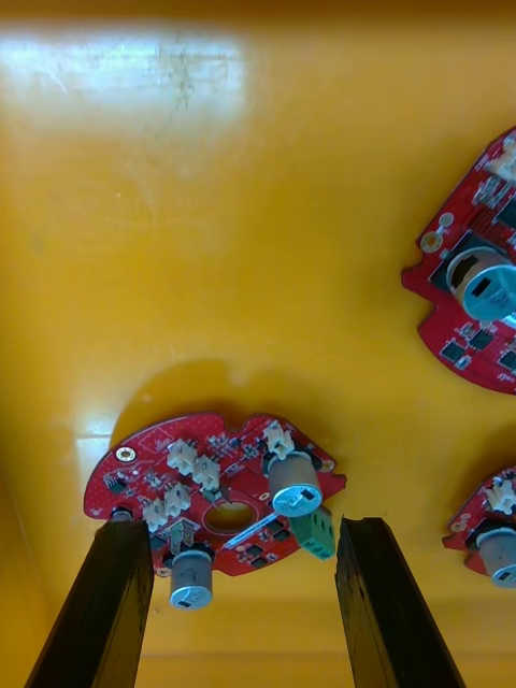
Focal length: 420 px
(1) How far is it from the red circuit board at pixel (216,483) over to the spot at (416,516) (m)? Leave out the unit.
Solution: 0.088
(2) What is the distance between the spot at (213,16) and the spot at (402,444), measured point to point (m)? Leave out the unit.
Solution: 0.145
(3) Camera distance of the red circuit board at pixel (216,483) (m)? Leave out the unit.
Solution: 0.137
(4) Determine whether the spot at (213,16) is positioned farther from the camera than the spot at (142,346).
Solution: no
